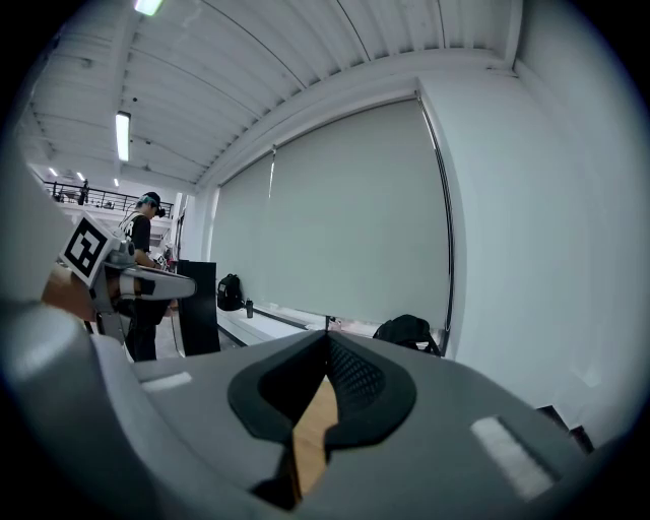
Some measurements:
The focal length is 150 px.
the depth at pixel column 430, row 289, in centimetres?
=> Pixel column 430, row 289 has a depth from the camera of 89.1 centimetres.
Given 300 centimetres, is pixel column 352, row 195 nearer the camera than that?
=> Yes
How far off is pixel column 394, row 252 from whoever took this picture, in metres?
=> Measured from the camera, pixel column 394, row 252 is 1.015 metres away.
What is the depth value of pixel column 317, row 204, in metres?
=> The distance between the lens and pixel column 317, row 204 is 1.349 metres.
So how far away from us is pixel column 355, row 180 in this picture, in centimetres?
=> From the viewpoint of this photo, pixel column 355, row 180 is 117.0 centimetres away.
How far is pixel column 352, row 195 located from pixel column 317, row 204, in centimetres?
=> The estimated distance from pixel column 317, row 204 to pixel column 352, row 195 is 34.2 centimetres.
